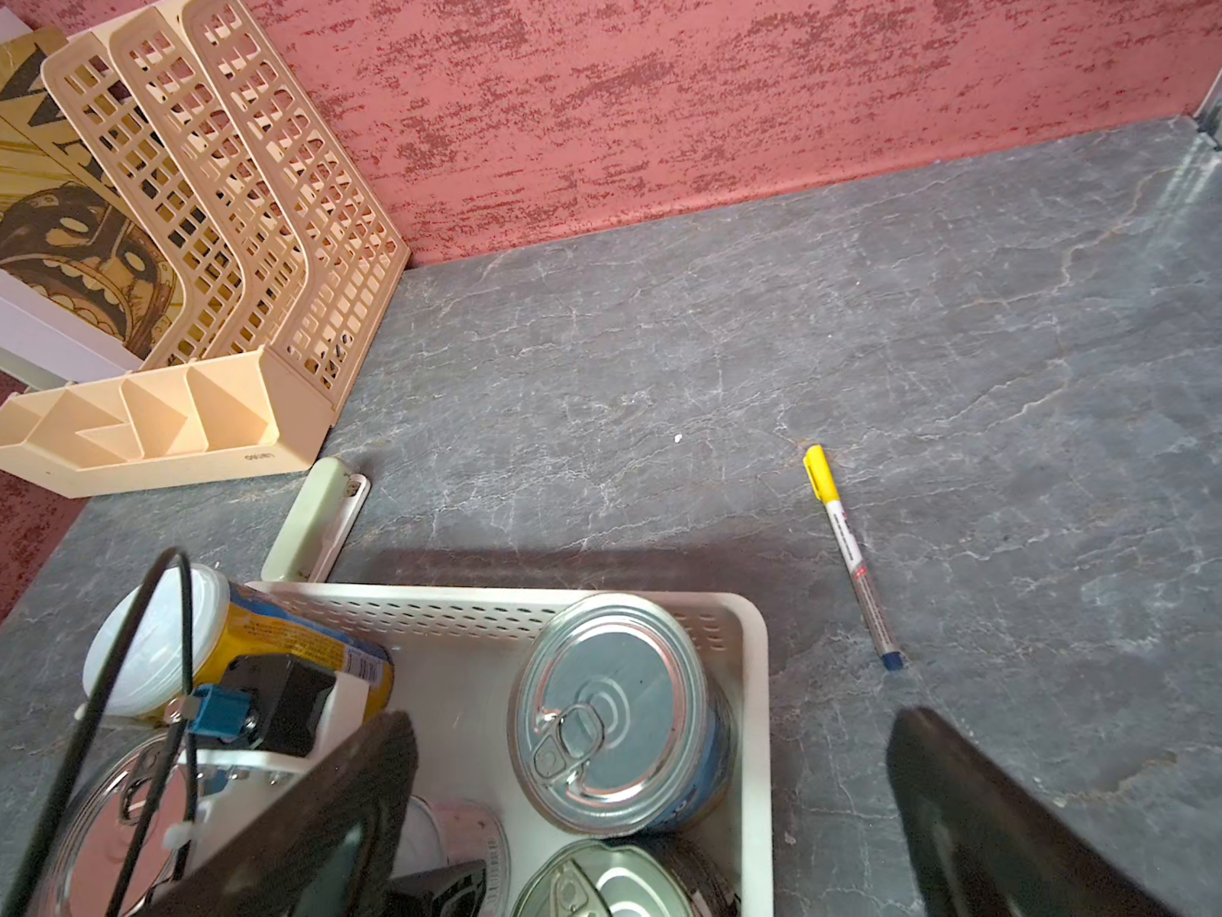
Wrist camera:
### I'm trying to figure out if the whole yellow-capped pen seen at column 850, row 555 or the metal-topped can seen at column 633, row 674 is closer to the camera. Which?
Should be the metal-topped can.

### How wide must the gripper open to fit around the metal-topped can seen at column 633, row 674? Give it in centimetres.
My estimate is 8.7 cm.

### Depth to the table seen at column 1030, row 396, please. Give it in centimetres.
35.5 cm.

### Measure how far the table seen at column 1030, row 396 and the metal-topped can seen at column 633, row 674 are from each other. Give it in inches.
I'd say 13.0 in.

